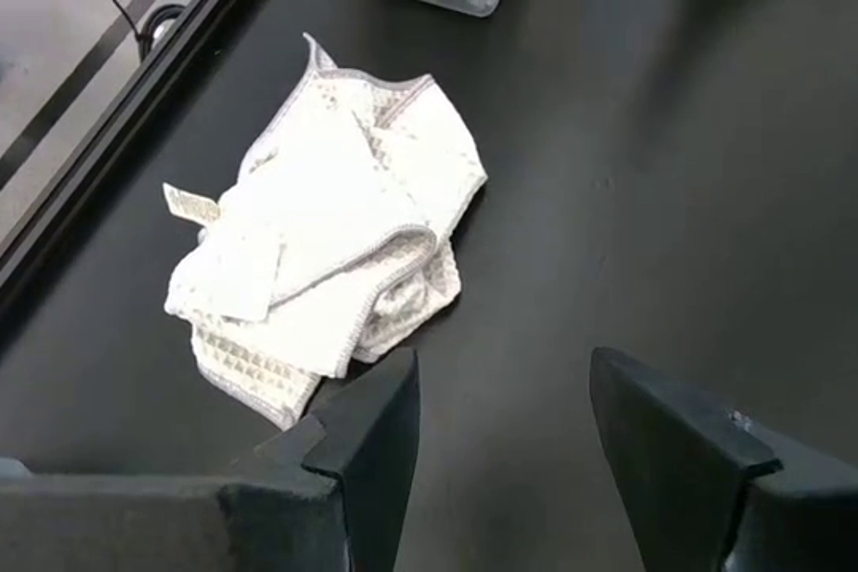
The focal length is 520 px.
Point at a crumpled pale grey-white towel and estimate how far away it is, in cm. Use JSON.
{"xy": [329, 223], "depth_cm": 27.7}
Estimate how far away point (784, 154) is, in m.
0.331
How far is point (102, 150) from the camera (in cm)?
33.4
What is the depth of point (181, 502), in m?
0.034
